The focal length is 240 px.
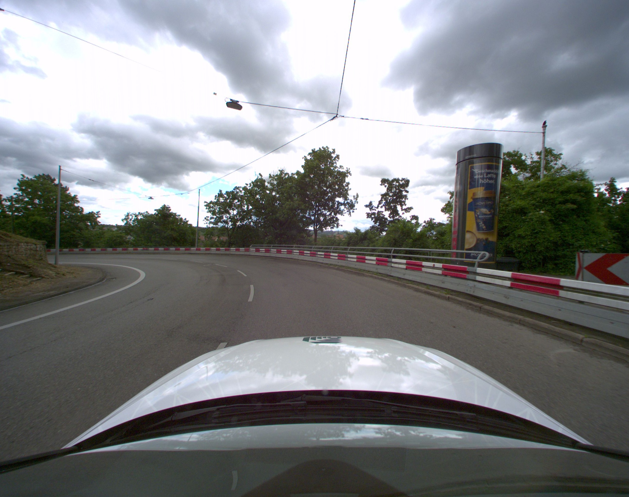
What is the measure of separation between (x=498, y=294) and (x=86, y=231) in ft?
186

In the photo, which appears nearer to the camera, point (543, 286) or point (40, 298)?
point (543, 286)

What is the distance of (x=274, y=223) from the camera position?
93.9 ft

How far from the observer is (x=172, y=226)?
4490cm

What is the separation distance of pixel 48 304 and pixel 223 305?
5.92 metres

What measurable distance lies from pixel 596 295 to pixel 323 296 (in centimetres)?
532

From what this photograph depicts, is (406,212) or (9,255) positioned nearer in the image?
(9,255)

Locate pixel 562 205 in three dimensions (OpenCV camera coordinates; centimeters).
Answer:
(1151, -195, 1114)

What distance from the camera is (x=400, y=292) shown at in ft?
23.6

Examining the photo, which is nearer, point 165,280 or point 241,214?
point 165,280

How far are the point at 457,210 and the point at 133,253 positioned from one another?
43007 millimetres

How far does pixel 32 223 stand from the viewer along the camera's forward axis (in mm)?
37483

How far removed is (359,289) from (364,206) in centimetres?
1864

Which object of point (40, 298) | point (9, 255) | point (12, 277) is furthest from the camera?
point (9, 255)

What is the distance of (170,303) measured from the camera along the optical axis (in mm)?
6738

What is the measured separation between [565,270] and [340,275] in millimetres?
10189

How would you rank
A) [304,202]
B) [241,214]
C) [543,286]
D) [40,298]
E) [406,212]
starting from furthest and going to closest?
[241,214] > [304,202] > [406,212] > [40,298] > [543,286]

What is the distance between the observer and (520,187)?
42.4ft

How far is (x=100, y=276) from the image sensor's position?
1458 cm

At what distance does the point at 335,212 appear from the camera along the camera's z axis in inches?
981

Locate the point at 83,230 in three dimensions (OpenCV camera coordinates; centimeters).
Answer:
(-3949, -271, 3951)

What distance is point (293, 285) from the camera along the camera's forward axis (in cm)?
928

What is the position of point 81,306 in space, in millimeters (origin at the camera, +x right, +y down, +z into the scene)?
(-6891, 1709, 6829)
